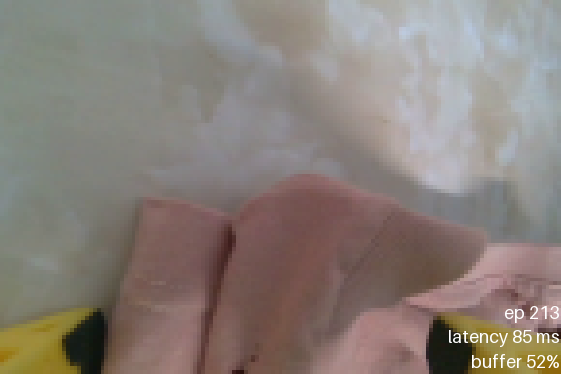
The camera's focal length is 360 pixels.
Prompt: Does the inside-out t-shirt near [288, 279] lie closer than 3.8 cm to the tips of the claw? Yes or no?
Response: yes

